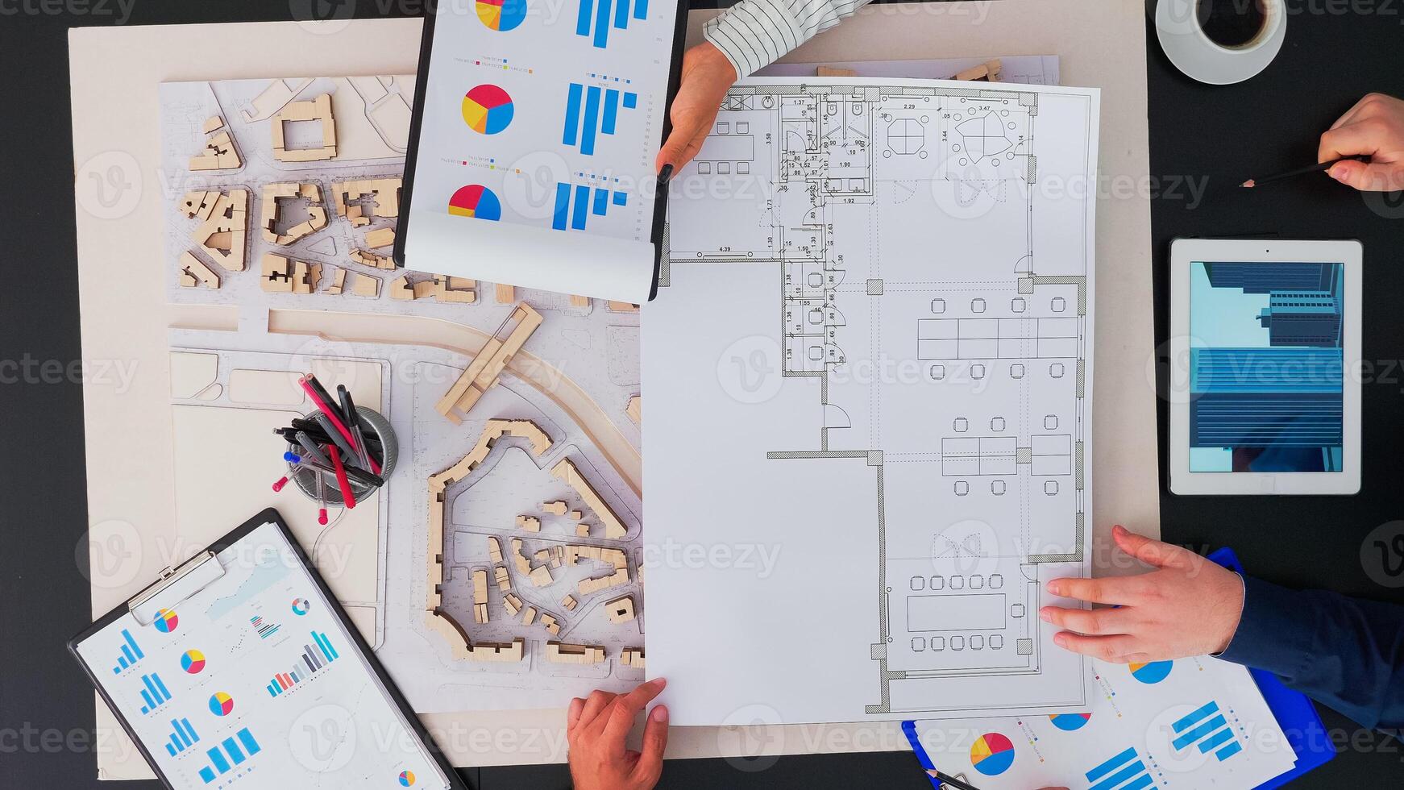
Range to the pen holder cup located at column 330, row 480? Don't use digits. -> seventy-eight centimetres
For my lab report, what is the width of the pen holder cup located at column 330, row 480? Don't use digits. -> nine centimetres
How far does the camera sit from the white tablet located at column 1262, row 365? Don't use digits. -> eighty-four centimetres
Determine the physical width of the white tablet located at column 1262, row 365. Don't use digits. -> eighteen centimetres
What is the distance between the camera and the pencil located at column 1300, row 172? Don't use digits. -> eighty-three centimetres
